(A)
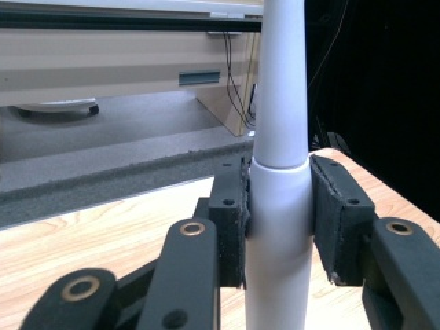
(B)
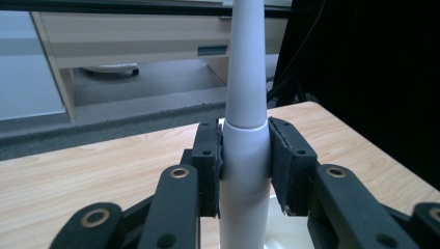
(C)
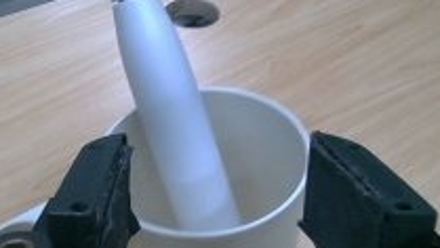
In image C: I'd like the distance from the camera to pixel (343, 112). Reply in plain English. It's roughly 0.33 metres from the lens.
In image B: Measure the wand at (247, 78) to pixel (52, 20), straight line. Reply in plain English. Close to 1.34 metres.
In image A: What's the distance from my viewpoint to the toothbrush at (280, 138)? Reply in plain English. 0.09 metres or so.
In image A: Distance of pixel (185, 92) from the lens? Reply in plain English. Its depth is about 2.26 metres.
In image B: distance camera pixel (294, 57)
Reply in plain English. Maybe 1.40 metres.
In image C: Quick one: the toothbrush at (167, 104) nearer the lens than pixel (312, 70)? Yes
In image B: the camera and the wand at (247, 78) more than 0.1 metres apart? No
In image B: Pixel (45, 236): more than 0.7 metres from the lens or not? No
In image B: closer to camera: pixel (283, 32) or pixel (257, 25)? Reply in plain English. The nearer one is pixel (257, 25).
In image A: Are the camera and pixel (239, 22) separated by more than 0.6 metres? Yes
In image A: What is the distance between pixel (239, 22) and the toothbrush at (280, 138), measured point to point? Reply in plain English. 1.40 metres or so.
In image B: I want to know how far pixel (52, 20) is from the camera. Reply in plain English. 1.05 metres.
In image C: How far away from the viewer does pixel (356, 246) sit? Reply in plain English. Approximately 0.08 metres.
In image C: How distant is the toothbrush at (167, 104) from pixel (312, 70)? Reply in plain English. That's roughly 0.22 metres.
